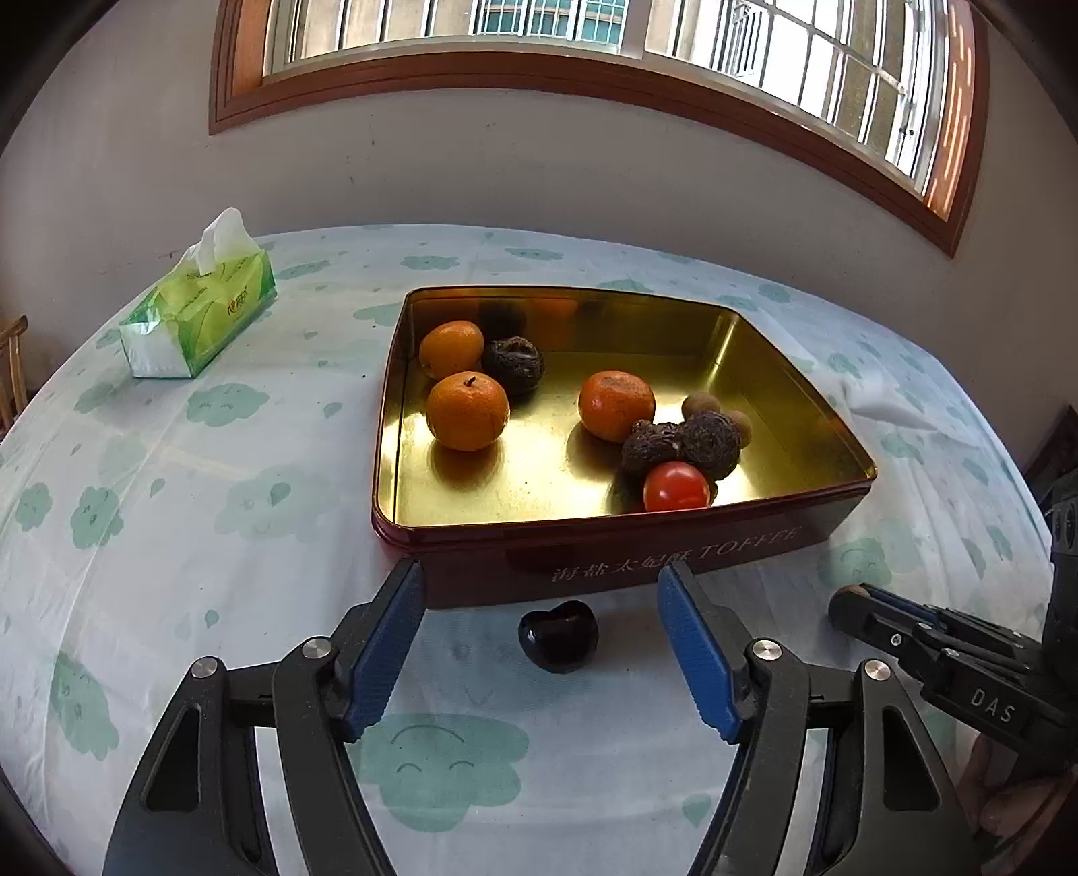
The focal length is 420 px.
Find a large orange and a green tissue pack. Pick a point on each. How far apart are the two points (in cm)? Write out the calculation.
Large orange: pixel (465, 405), depth ≈ 18.8 cm
Green tissue pack: pixel (219, 287), depth ≈ 23.6 cm
Gap in the image plane ≈ 24.9 cm
Depth gap = 23.6 − 18.8 = 4.8 cm
Total distance = √(gap in the image plane² + depth gap²) = √(24.9² + 4.8²) = 25.4 cm
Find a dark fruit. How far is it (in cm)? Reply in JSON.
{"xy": [559, 640], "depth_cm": 12.9}
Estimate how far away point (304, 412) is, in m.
0.216
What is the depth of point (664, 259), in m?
0.495
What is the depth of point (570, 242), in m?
0.490
